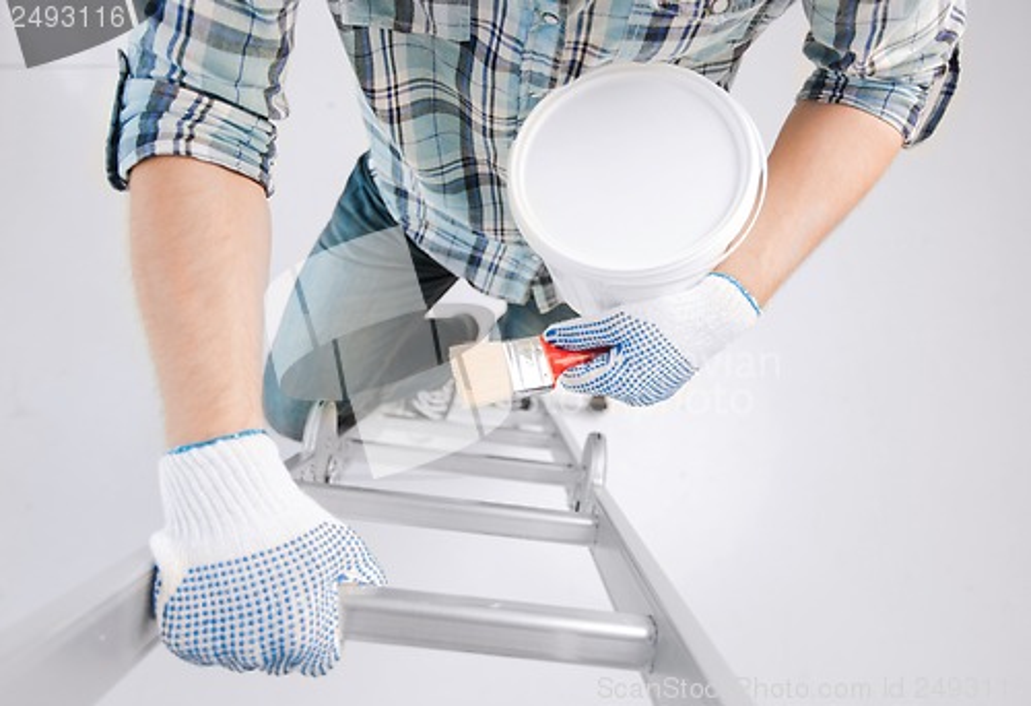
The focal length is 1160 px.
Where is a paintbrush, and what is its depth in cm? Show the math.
Position in the image: (510, 368)
Opposite edges: (454, 376), (605, 349)
Apparent span = √((605 - 454)² + (376 - 349)²) = 153 px
Actual span ≈ 12.2 cm
Distance from the camera = focal length × actual span / apparent span = 1160 × 12.2 / 153 = 92.5 cm
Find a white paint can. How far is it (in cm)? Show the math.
Position in the image: (636, 182)
Opposite edges: (526, 240), (751, 120)
Apparent span = √((751 - 526)² + (240 - 120)²) = 255 px
Actual span ≈ 19.3 cm
Distance from the camera = focal length × actual span / apparent span = 1160 × 19.3 / 255 = 87.8 cm
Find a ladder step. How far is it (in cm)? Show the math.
Position in the image: (497, 628)
Opposite edges: (345, 612), (654, 645)
Apparent span = √((654 - 345)² + (645 - 612)²) = 311 px
Actual span ≈ 22.1 cm
Distance from the camera = focal length × actual span / apparent span = 1160 × 22.1 / 311 = 82.4 cm
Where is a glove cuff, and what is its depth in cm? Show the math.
Position in the image: (229, 500)
Opposite edges: (163, 504), (324, 510)
Apparent span = √((324 - 163)² + (510 - 504)²) = 161 px
Actual span ≈ 10.9 cm
Distance from the camera = focal length × actual span / apparent span = 1160 × 10.9 / 161 = 78.5 cm
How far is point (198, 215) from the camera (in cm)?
83.4
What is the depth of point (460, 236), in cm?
125.6
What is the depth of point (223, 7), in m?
0.839
